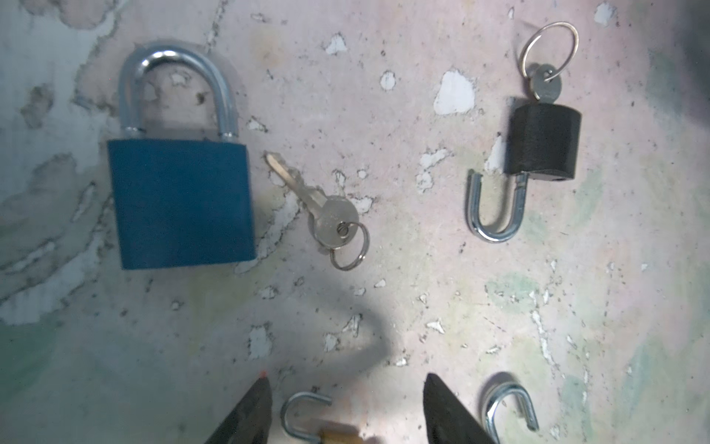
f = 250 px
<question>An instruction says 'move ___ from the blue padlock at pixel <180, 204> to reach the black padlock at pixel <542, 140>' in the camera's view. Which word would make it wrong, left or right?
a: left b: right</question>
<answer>a</answer>
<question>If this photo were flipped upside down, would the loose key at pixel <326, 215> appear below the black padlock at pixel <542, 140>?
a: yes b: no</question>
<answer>b</answer>
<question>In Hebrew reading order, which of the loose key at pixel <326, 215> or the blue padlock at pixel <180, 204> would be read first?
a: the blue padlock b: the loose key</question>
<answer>b</answer>
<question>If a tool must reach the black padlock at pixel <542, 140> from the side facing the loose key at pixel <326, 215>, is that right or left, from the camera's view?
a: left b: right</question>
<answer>a</answer>
